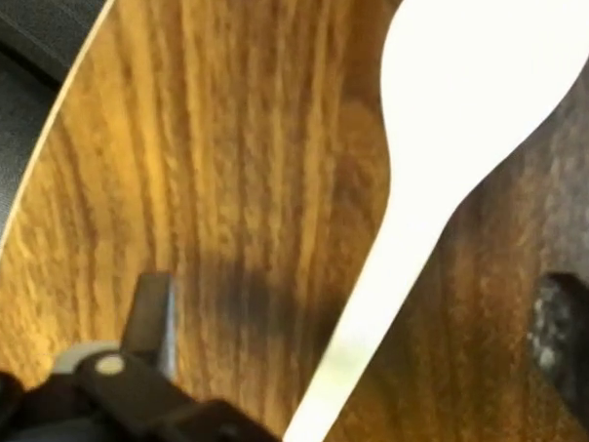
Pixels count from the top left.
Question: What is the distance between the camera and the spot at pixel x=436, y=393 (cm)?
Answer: 20.5 cm

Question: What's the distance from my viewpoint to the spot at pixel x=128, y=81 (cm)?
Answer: 15.3 cm

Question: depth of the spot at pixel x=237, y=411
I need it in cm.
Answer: 9.8 cm

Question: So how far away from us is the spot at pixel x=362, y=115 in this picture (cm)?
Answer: 15.9 cm

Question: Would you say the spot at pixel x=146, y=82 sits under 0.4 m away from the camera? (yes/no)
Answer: yes

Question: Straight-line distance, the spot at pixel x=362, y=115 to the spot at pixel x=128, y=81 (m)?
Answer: 0.052 m

